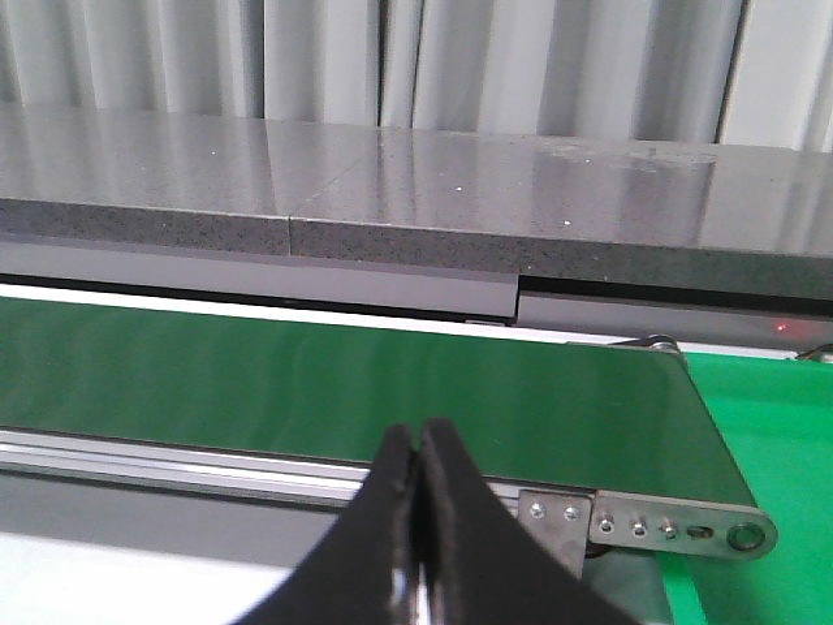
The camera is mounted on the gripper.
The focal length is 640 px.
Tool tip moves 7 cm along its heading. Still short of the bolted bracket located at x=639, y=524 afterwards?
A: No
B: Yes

B

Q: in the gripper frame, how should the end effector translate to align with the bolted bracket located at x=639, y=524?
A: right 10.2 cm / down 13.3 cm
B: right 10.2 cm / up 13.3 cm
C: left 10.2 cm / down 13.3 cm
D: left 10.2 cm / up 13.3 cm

A

